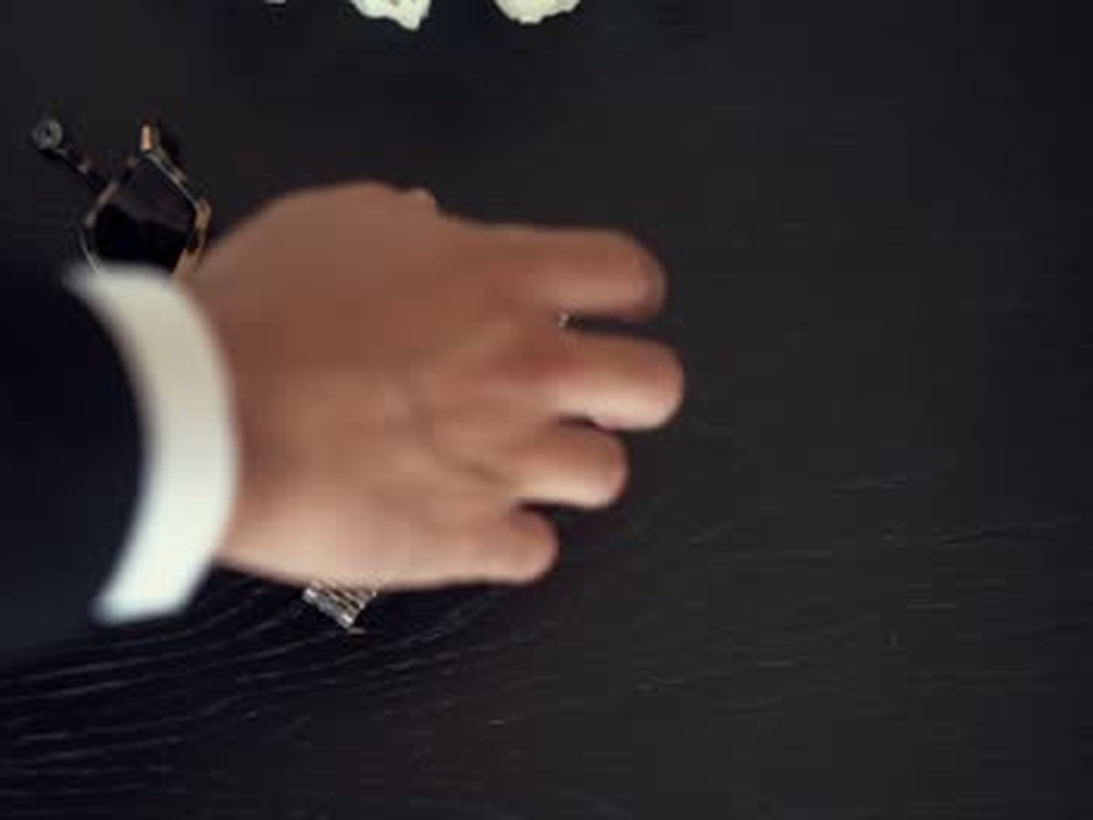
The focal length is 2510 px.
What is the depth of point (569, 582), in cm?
76.4
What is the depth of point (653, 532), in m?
0.766
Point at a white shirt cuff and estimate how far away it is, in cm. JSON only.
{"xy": [166, 439], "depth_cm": 58.6}
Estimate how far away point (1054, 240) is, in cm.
78.9
